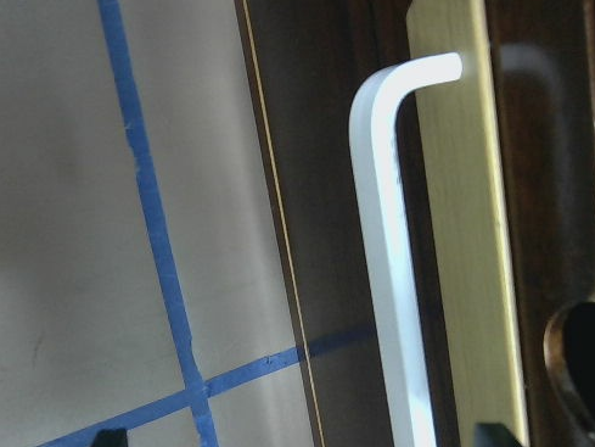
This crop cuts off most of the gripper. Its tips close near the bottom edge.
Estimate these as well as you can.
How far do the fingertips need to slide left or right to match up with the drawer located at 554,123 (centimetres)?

6.0 cm right

